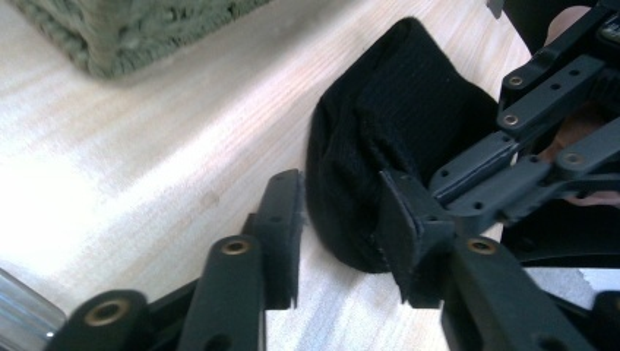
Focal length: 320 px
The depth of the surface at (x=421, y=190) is 8.6 cm.
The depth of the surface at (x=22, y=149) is 8.3 cm.
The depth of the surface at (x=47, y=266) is 7.9 cm.
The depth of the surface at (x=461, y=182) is 10.2 cm.
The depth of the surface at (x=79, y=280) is 8.2 cm.
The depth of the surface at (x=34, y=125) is 8.6 cm.
